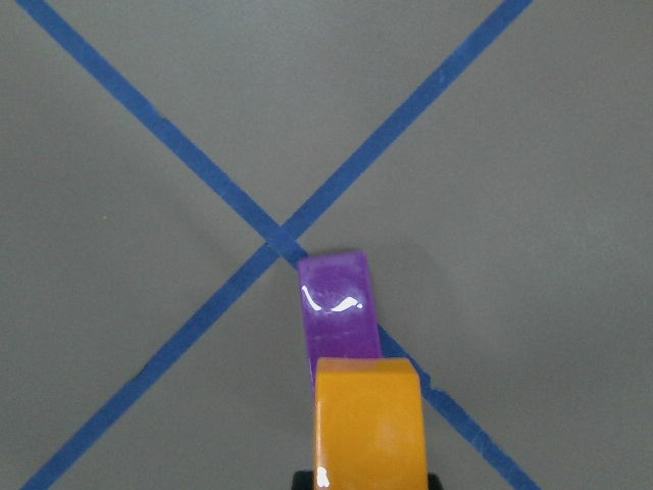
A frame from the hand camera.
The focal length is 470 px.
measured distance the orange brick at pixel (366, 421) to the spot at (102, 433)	6.4 in
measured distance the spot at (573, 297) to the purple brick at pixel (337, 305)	4.6 in
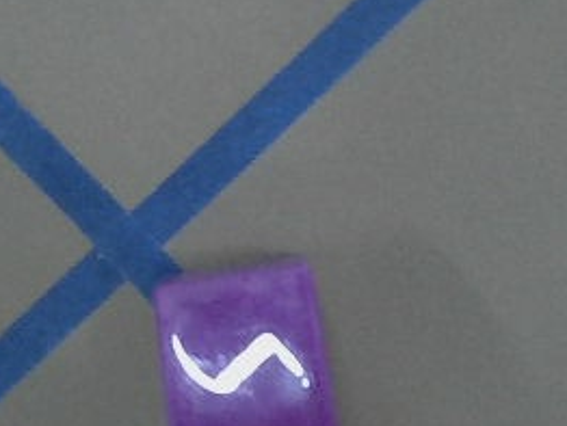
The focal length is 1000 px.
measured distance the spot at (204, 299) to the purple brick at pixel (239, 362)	0.5 in
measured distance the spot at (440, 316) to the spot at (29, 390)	3.5 in
